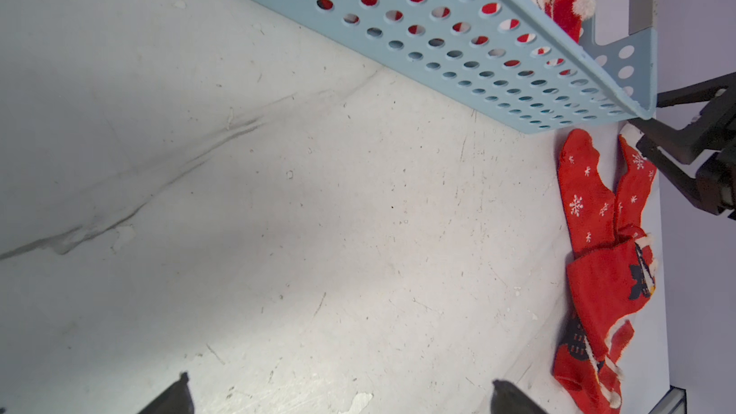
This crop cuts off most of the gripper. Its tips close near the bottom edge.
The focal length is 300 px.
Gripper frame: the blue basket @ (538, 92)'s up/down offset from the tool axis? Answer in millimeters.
In the gripper frame, the vertical correction needed to align with the blue basket @ (538, 92) is 72 mm up.

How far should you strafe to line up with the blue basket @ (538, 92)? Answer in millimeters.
The side offset from the fingertips to the blue basket @ (538, 92) works out to 123 mm right.

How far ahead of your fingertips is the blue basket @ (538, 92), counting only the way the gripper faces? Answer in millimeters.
The fingertips would draw level with the blue basket @ (538, 92) after a forward move of 147 mm.

